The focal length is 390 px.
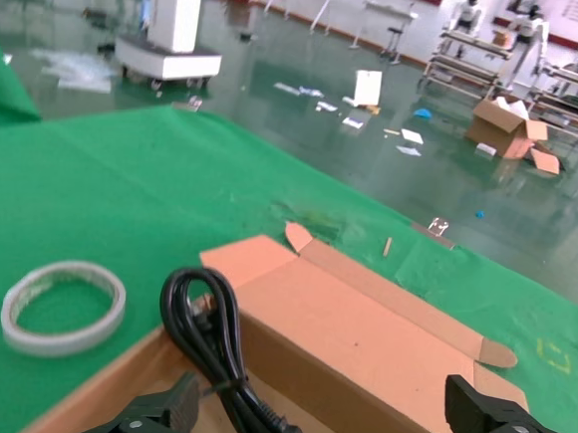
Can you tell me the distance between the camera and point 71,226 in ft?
1.392

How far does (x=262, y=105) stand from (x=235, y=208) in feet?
9.555

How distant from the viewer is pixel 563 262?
2.464m

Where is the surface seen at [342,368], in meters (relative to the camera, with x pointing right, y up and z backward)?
(0.041, -0.119, -0.300)

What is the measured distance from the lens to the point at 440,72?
19.916 ft

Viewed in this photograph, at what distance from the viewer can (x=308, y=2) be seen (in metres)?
6.624

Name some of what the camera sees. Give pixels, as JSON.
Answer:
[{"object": "cord", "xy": [213, 351]}]

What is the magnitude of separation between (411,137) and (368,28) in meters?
3.641

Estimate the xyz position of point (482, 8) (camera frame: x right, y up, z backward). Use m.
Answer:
(2.931, 3.150, -5.817)

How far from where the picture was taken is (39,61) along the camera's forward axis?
2803 millimetres

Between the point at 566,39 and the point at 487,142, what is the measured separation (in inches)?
130.19

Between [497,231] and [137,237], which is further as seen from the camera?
[497,231]

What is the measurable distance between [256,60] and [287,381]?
451.8cm

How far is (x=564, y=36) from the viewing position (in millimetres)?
5505

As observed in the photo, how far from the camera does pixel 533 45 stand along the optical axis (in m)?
5.694

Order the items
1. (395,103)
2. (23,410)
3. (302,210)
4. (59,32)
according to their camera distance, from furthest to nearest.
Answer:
1. (395,103)
2. (59,32)
3. (302,210)
4. (23,410)

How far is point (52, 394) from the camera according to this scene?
27.6 cm

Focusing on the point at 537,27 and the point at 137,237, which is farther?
the point at 537,27
